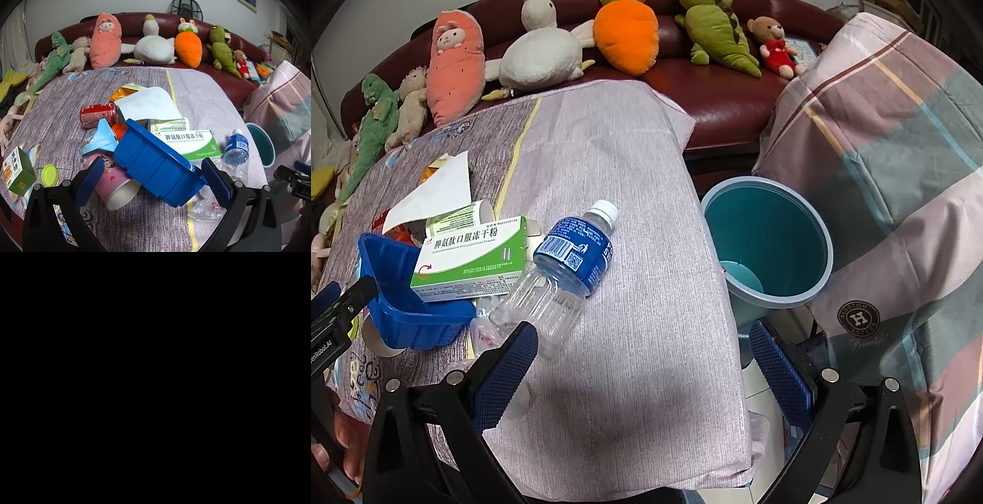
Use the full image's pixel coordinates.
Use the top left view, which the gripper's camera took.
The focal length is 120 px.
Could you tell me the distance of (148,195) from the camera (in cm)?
19.3

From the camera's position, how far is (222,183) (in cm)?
6.7

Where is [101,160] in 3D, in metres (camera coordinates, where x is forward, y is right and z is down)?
(0.103, -0.048, 0.032)

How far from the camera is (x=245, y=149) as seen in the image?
19.3cm

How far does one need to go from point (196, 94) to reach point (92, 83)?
439mm

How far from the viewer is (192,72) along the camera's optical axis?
1.792 ft

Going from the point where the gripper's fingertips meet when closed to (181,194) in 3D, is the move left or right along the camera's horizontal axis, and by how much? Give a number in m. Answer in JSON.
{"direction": "right", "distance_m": 0.034}

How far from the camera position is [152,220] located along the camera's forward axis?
160mm

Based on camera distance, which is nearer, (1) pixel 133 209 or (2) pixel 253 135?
(1) pixel 133 209

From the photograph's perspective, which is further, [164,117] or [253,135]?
[253,135]

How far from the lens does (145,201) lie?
0.605 ft

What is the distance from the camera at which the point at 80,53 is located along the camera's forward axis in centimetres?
67.6

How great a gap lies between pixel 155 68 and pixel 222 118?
15.78 inches

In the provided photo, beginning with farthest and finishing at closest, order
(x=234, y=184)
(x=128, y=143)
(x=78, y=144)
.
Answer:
(x=78, y=144) > (x=128, y=143) > (x=234, y=184)

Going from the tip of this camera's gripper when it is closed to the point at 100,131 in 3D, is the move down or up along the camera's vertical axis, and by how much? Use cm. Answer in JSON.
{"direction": "up", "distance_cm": 2.6}

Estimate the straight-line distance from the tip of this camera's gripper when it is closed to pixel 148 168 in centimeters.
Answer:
1.5

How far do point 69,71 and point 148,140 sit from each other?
2.626 ft

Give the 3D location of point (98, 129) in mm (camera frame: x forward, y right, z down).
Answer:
(184, -89, 6)

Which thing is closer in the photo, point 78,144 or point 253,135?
point 78,144

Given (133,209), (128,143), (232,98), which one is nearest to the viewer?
(128,143)

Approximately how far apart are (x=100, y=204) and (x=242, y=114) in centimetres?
91.3

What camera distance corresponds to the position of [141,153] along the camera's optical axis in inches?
5.42

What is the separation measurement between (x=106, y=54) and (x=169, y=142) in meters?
0.797

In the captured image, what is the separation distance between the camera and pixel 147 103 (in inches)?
9.64

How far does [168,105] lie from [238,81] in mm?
836

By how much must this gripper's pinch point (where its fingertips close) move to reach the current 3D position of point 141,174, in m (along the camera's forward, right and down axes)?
(0.003, -0.012, 0.023)

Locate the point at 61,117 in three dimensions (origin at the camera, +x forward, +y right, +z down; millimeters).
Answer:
(319, -308, -32)
